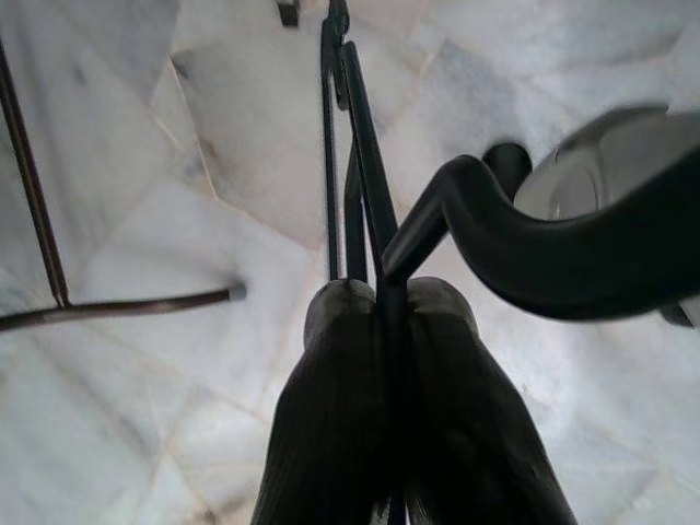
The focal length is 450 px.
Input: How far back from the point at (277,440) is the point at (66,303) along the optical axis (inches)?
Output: 19.8
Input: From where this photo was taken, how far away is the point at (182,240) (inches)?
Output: 25.8
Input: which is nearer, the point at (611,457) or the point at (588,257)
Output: point at (588,257)
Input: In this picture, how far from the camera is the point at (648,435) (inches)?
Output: 24.4
